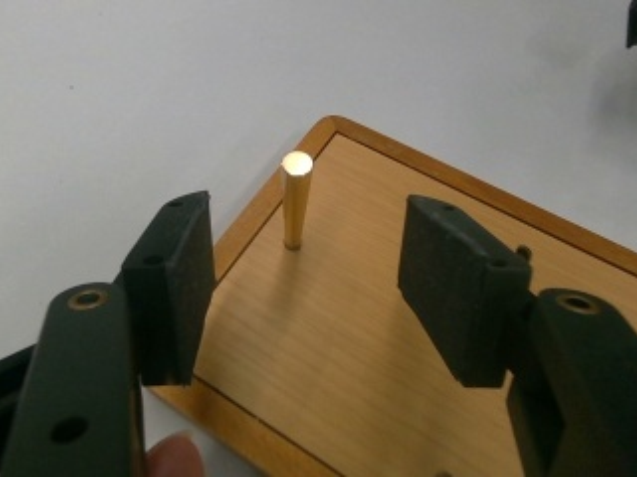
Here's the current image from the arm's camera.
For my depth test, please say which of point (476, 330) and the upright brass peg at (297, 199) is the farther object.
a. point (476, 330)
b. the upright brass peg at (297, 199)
b

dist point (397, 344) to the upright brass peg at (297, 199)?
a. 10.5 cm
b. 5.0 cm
b

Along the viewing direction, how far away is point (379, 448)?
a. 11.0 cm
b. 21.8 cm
a

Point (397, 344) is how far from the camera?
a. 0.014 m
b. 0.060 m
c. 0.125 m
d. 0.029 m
c

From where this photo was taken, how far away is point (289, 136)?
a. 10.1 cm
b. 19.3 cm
b

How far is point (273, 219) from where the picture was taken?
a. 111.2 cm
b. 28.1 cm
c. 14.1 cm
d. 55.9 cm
c

